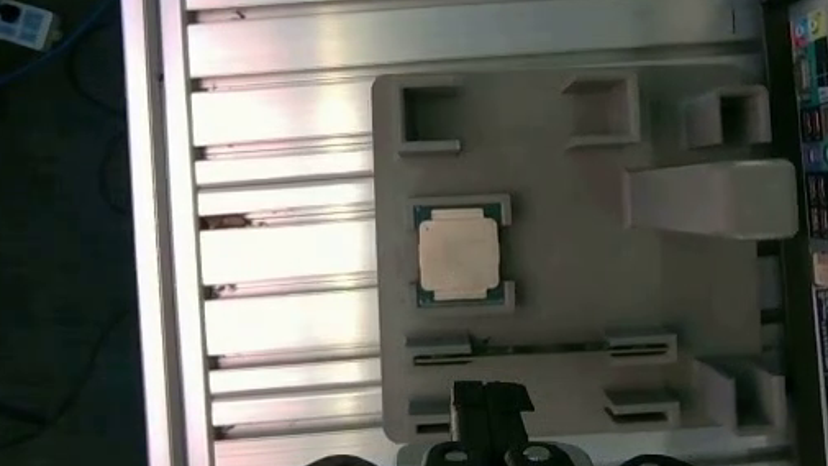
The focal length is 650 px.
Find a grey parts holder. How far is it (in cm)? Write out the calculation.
Position in the image: (569, 255)
Edge pixels: (377, 259), (754, 245)
Size in the image = √((754 − 377)² + (259 − 245)²) = 377 px
Actual size ≈ 21.6 cm
Depth = focal length × actual size / size in the image = 650 × 21.6 / 377 = 37.2 cm
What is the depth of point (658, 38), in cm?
38.1
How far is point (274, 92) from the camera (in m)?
0.38
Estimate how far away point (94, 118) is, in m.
1.17
